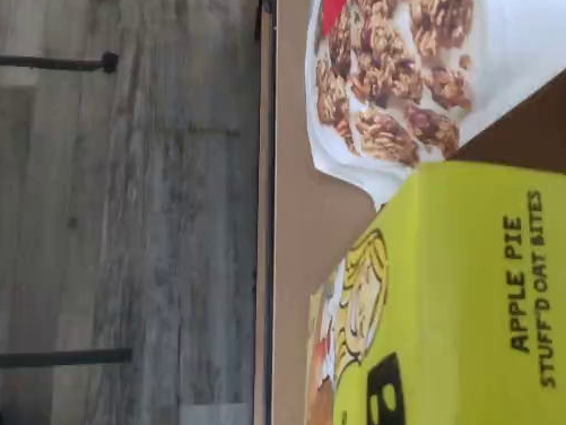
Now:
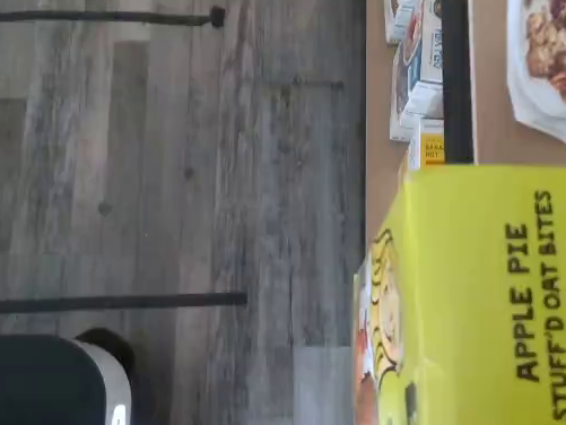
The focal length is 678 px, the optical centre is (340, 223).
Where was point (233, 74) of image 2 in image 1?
[124, 120]
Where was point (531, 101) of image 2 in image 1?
[324, 149]
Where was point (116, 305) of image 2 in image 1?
out of view
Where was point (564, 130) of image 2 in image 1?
[360, 178]
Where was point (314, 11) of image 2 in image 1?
[211, 60]
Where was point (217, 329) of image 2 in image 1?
[98, 389]
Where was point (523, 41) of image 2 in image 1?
[314, 88]
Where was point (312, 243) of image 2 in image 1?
[204, 295]
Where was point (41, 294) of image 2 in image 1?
out of view
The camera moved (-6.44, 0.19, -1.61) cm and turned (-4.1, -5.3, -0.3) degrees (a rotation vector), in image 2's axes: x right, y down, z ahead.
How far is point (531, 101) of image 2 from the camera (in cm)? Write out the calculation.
Same point in image 1: (324, 149)
Lens distortion: small
Corrected for the turn = (324, 149) rotated by (4.1, 5.3, 0.3) degrees = (388, 99)
Shift in x = 388 - 531 = -143 px
Pixels from centre = 388 - 340 = 48 px
Depth = (focal length · move right - pixels from centre · move ahead) / shift = (678 · (-6.44) - 48 · (-1.61)) / (-143) = (-4366.32 - (-77.28)) / (-143) = -4289.04 / (-143) = 30.0 cm
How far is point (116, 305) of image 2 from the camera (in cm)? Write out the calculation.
Same point in image 1: out of view, so can't triangulate
Depth ≈ 101.4 cm
